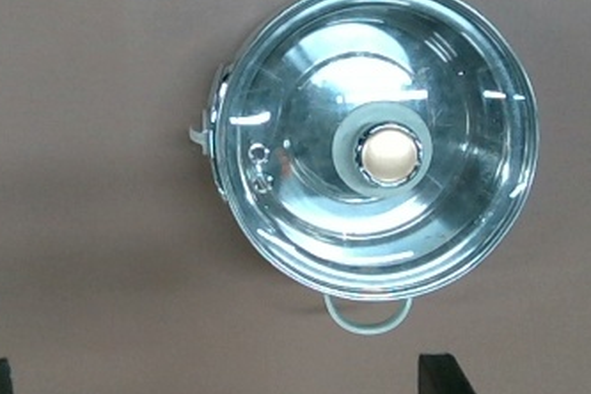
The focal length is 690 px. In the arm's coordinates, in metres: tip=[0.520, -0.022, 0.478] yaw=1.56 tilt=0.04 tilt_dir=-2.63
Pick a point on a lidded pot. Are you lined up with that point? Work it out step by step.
Lidded pot: pixel (373, 144)
Spot straight below the gripper: (255, 146)
Offset right in the picture ≈ 0.089 m
Offset up in the picture ≈ 0.013 m
Picture right, in the arm's axes = (cos(yaw), sin(yaw)) = (cos(1.56), sin(1.56)) = (0.011, 1.000)
Picture up, in the arm's axes = (-sin(yaw), cos(yaw)) = (-1.000, 0.011)
Move = offset right · picture right + offset up · picture up = 0.089 · (0.011, 1.000) + 0.013 · (-1.000, 0.011) = (-0.012, 0.089) m
New position = tip + move = (0.520, -0.022) + (-0.012, 0.089) = (0.508, 0.067) m
Distance to move = √((-0.012)² + 0.089²) = 0.090 m
Lined up (within 0.02 m)? 0.090 ≥ 0.02, so no
